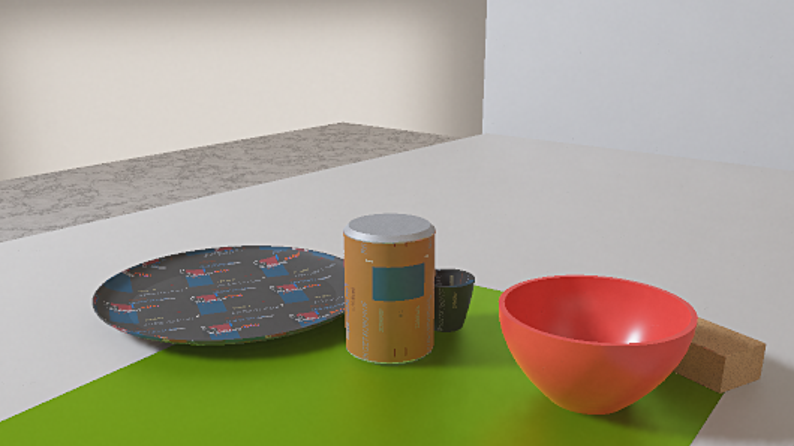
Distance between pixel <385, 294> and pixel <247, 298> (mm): 207
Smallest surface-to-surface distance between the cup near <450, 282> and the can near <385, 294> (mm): 10
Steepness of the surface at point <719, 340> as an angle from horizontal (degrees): 0
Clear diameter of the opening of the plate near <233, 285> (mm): 260
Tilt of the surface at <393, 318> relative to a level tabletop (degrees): 90
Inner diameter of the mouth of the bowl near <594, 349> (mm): 128
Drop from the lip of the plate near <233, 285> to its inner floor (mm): 14
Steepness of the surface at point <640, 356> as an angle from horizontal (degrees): 82
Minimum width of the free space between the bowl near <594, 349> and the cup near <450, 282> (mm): 75
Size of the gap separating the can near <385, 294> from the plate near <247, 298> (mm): 18
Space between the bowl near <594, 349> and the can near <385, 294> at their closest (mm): 64
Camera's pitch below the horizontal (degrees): 16
